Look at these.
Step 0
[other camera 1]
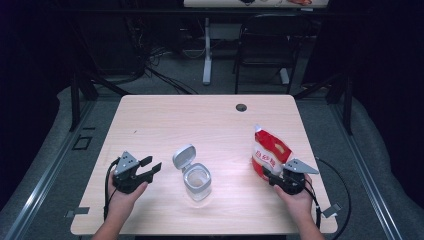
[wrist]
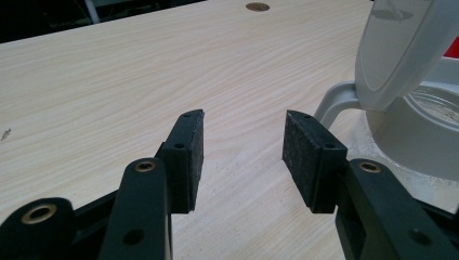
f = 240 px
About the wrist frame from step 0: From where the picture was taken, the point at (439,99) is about 0.169 m away.
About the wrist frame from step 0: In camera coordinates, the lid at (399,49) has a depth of 0.102 m.
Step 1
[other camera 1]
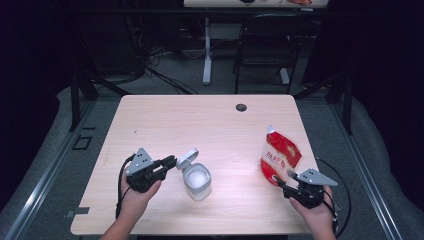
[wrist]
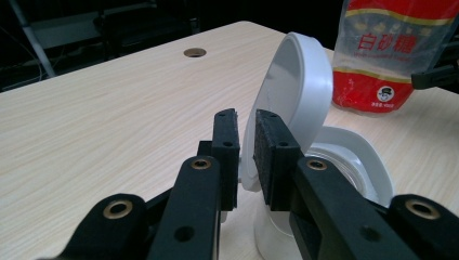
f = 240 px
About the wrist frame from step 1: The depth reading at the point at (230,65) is 0.470 m.
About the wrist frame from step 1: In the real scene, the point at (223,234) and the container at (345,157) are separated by 0.130 m, point to point.
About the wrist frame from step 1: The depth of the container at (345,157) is 0.179 m.
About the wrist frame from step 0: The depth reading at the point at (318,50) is 0.368 m.
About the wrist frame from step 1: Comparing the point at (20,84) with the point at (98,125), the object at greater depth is the point at (20,84).
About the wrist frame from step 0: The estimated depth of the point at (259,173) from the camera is 0.214 m.
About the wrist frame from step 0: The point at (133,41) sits 0.368 m from the camera.
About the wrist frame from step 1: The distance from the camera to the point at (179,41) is 0.550 m.
